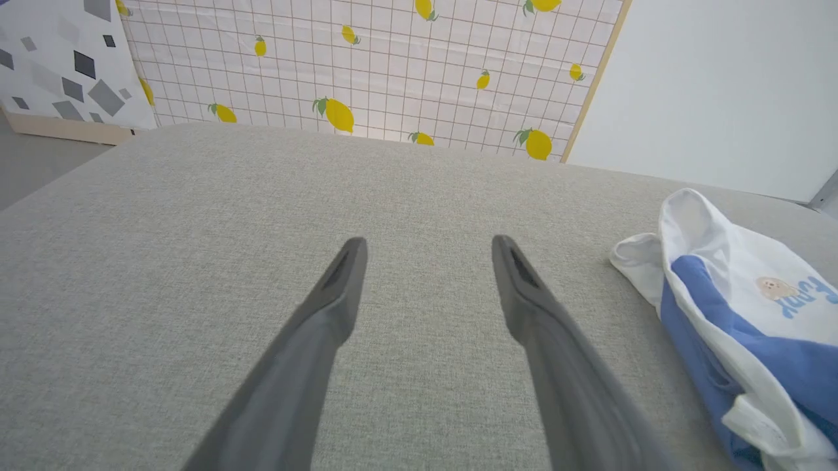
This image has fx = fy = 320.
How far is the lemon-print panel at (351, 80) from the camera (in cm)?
90.8
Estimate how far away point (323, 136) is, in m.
0.45
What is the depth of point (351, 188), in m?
0.33
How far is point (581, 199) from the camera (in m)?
0.36
